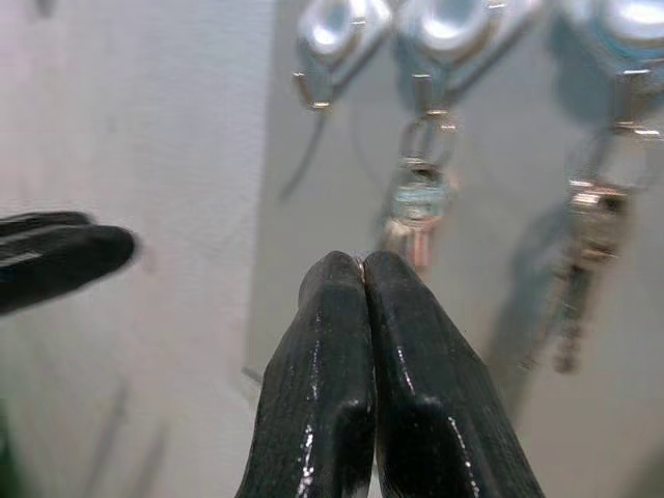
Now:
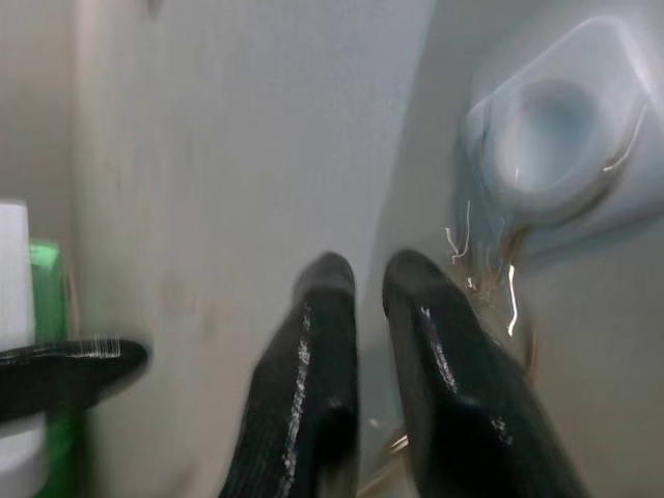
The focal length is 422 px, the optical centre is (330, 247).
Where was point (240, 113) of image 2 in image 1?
[160, 69]
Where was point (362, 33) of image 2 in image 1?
out of view
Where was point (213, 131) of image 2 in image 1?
[138, 93]
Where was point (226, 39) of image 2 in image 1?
[139, 22]
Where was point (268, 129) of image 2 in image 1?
[184, 70]
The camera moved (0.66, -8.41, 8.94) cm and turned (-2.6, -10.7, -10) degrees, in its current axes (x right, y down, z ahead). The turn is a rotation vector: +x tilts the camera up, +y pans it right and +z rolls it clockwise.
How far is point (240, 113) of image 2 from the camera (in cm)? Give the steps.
Match in image 1: (160, 69)
Lens distortion: small
Without the rotation = (160, 69) rotated by (2.6, 10.7, 10) degrees = (277, 36)
Shift in y = 36 − 113 = -77 px
Pixels from centre = 36 − 247 = -211 px
Depth = (focal length × move down − pixels from centre × move ahead) / shift = (422 × (-8.41) − (-211) × 8.94) / (-77) = (-3549.02 − (-1886.34)) / (-77) = -1662.68 / (-77) = 21.6 cm
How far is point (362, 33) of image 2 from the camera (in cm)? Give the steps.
Match in image 1: out of view, so can't triangulate
Estimated depth ≈ 13.0 cm
